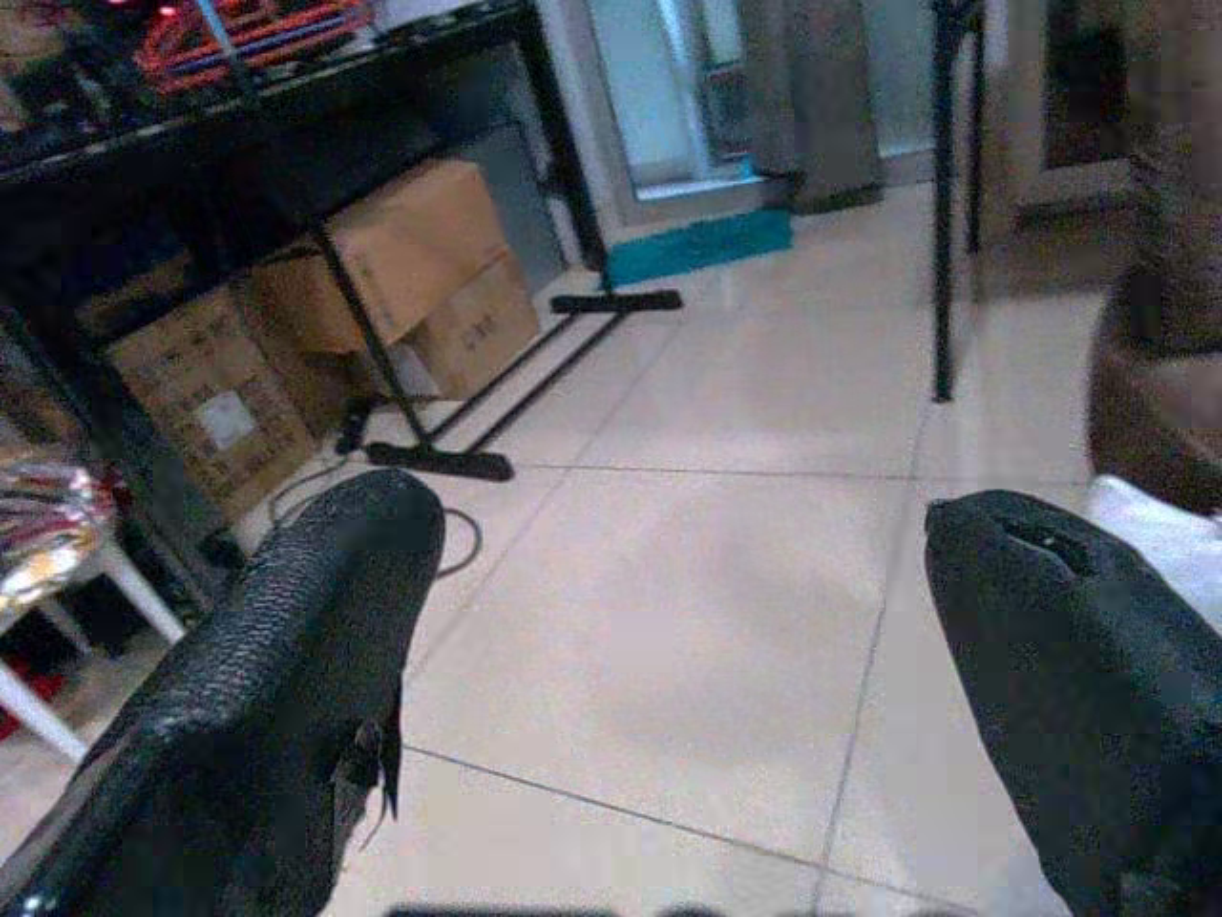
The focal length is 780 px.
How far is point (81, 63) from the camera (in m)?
1.168
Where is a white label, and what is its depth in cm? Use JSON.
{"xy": [222, 415], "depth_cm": 140.0}
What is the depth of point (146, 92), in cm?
117.1
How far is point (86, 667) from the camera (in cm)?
117.8
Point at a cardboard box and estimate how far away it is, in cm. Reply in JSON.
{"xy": [197, 371], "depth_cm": 136.1}
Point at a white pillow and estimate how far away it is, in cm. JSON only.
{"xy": [1177, 543], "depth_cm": 43.0}
